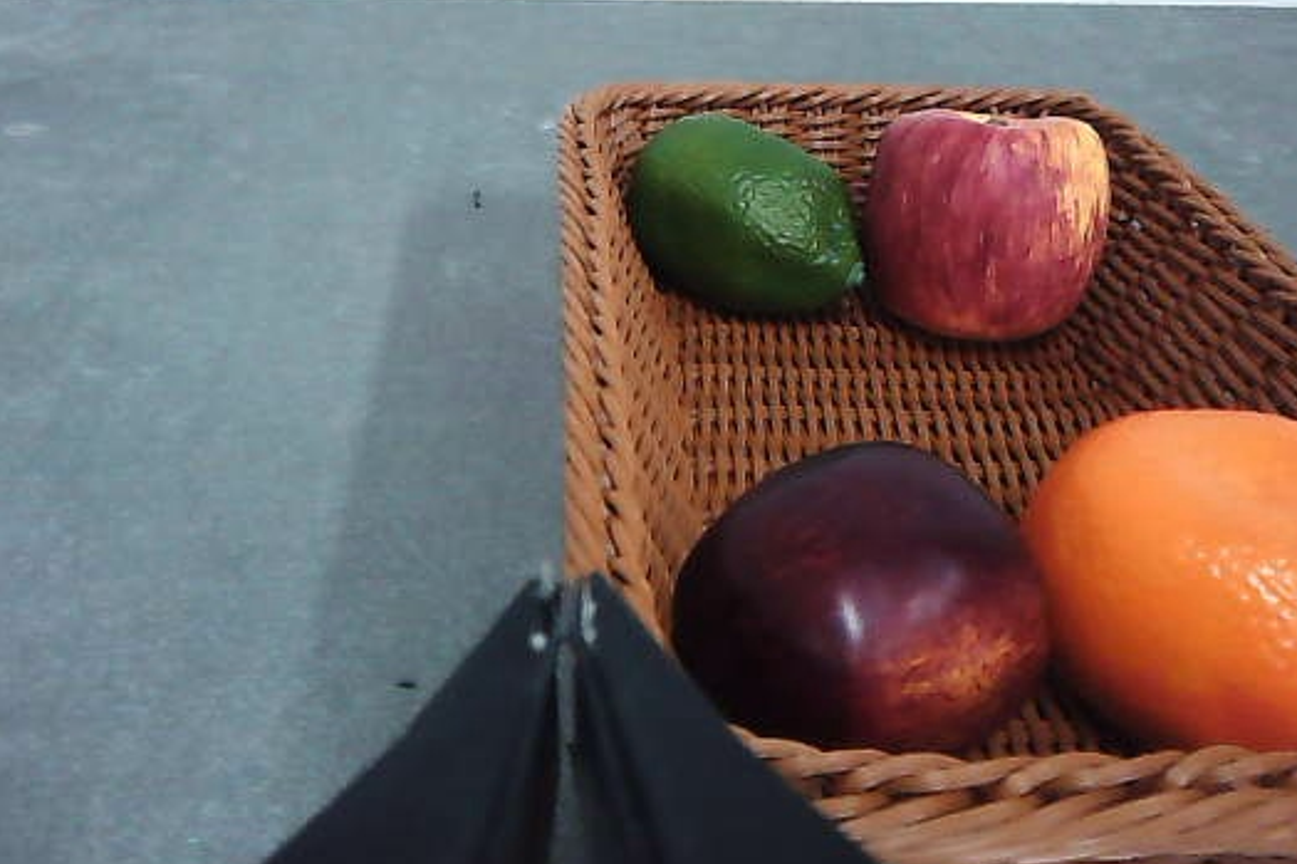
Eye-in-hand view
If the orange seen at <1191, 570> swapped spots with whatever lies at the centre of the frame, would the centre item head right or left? right
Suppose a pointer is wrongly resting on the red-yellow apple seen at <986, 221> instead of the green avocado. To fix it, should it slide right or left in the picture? left
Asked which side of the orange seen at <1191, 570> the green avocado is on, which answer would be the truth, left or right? left
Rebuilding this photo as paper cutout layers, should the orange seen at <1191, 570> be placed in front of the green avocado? yes
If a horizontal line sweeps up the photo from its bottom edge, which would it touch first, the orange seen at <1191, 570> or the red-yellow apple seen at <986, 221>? the orange
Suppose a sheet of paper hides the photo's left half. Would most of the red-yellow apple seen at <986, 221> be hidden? no
